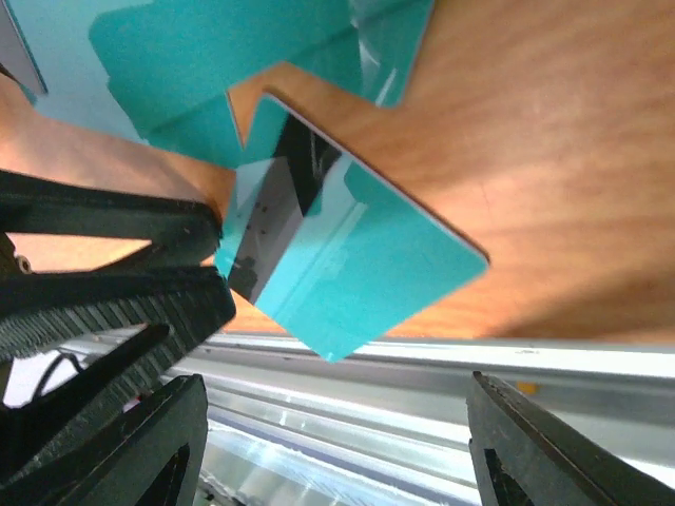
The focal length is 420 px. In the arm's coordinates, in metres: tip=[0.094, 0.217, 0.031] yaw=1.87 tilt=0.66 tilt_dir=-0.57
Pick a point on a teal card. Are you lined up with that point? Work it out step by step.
Teal card: pixel (327, 247)
Going straight down, the gripper lands at: (384, 320)
Gap right in the image ~ -0.016 m
Gap up in the image ~ 0.020 m
Image right, in the arm's axes = (cos(yaw), sin(yaw)) = (cos(1.87), sin(1.87)) = (-0.295, 0.956)
Image up, in the arm's axes = (-sin(yaw), cos(yaw)) = (-0.956, -0.295)
Move = gap right * image right + gap up * image up = -0.016 * (-0.295, 0.956) + 0.020 * (-0.956, -0.295) = (-0.014, -0.021) m
Target = tip + move = (0.094, 0.217) + (-0.014, -0.021) = (0.080, 0.196) m
Distance to move = sqrt((-0.014)**2 + (-0.021)**2) = 0.025 m
Lined up (within 0.02 m)? 0.025 >= 0.02, so no
